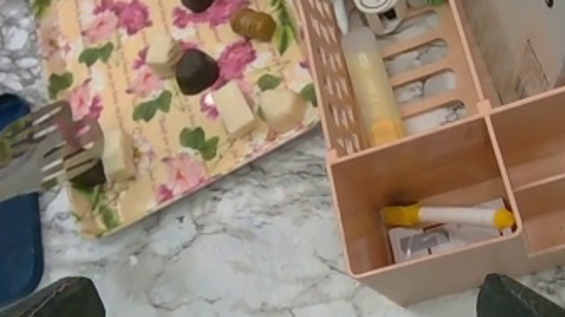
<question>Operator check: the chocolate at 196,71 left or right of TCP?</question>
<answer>left</answer>
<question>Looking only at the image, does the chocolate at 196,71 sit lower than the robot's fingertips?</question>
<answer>no</answer>
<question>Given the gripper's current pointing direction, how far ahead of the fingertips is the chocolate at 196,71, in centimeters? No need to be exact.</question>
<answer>30 centimeters</answer>
